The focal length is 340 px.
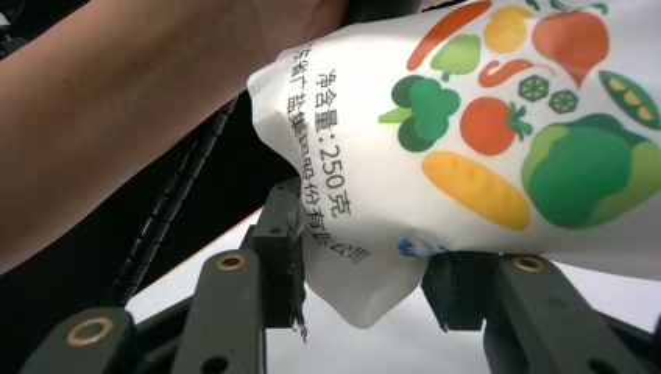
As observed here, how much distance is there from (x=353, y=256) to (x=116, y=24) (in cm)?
11.4

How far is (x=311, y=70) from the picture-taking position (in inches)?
2.91

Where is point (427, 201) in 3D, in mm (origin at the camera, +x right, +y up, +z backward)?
(20, -3, -68)

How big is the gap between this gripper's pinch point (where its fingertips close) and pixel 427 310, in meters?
0.143

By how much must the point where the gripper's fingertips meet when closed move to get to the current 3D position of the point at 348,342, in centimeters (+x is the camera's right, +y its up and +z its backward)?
(0.3, -9.6, -10.9)

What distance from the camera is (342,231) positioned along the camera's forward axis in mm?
77

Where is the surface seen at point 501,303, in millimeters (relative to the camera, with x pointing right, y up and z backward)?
(34, -23, -66)

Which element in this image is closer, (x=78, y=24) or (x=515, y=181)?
(x=515, y=181)

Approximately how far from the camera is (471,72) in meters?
0.062

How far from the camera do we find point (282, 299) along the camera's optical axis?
0.078 meters

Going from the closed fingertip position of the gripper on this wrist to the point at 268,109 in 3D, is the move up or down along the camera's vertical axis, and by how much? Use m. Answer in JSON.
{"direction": "up", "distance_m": 0.024}

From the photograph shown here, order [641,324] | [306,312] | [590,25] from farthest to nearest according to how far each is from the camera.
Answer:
[306,312], [641,324], [590,25]

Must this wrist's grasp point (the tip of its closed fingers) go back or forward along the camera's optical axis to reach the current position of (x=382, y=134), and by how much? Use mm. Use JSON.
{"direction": "back", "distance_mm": 44}

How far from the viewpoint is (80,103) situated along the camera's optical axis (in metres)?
0.123

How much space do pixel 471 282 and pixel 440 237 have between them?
0.044ft

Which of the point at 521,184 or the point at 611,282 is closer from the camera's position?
the point at 521,184

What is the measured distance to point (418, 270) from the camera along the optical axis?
3.40 inches

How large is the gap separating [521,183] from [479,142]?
0.035ft

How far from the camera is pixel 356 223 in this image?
0.074m

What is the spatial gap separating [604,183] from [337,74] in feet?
0.173

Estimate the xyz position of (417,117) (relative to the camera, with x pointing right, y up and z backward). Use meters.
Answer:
(0.017, 0.013, -0.066)

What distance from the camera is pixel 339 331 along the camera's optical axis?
0.232m

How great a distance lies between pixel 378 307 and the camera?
0.090m

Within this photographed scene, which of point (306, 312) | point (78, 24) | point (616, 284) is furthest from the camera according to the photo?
point (306, 312)

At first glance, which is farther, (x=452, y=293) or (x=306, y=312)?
(x=306, y=312)
